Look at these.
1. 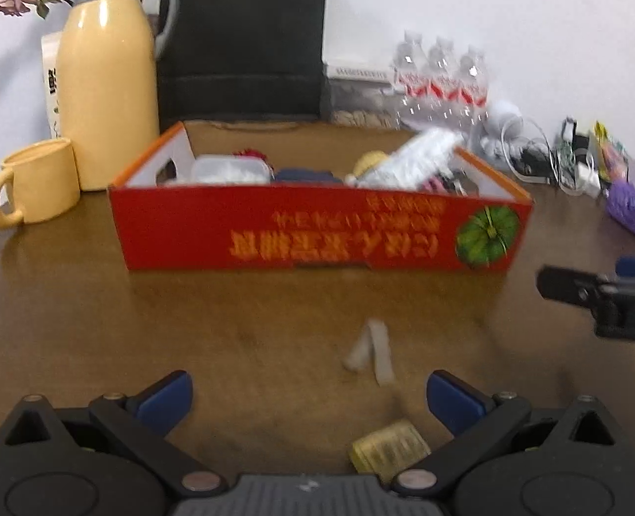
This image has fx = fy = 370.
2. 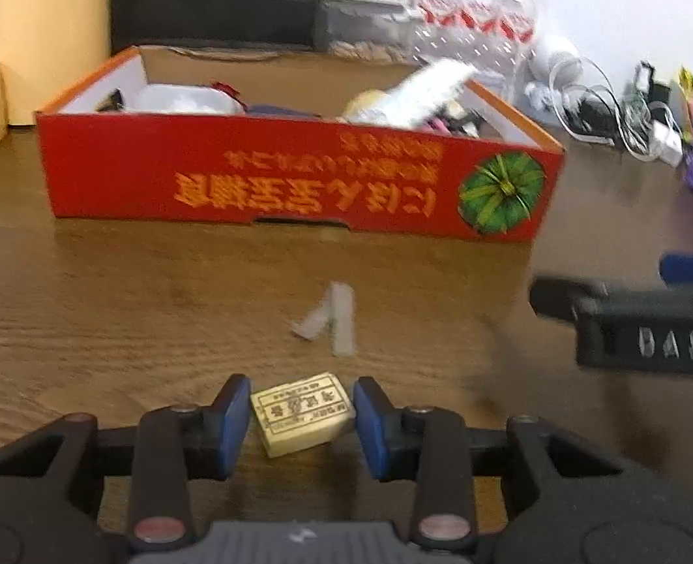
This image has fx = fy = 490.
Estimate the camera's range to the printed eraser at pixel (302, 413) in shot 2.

147 mm.

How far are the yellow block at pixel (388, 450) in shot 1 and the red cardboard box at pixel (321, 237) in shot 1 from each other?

156 mm.

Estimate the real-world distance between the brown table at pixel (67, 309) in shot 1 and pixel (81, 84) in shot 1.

290 mm.

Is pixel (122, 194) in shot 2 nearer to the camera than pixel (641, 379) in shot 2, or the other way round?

Pixel (641, 379) in shot 2.

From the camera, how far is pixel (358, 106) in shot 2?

386 mm.

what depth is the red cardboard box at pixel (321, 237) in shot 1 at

261 mm.

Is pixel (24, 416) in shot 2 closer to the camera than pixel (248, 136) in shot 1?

Yes.

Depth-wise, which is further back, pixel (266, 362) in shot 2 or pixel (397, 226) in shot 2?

Pixel (397, 226) in shot 2.

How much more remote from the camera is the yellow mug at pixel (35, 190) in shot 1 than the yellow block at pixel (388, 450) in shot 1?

172 mm.

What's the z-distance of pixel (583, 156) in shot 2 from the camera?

543 mm.

